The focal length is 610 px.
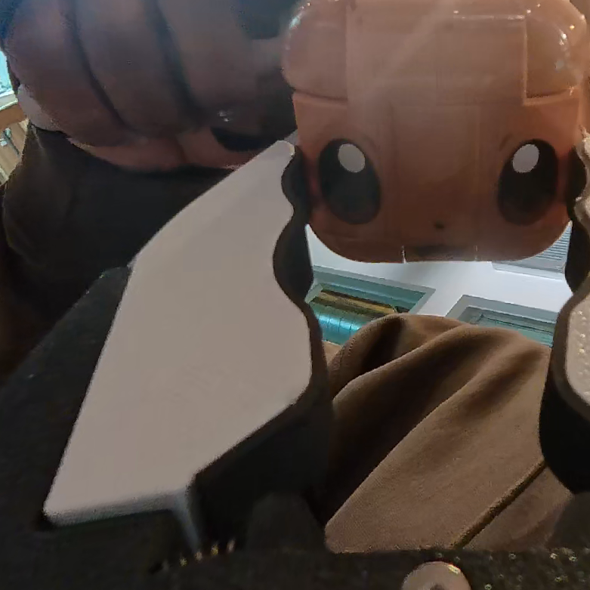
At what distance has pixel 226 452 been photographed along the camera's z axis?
0.07m

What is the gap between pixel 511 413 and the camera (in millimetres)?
316

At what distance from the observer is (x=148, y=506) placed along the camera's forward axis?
7.1 cm

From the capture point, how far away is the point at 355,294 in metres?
3.42

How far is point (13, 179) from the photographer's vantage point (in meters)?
0.30

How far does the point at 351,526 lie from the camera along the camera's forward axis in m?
0.30
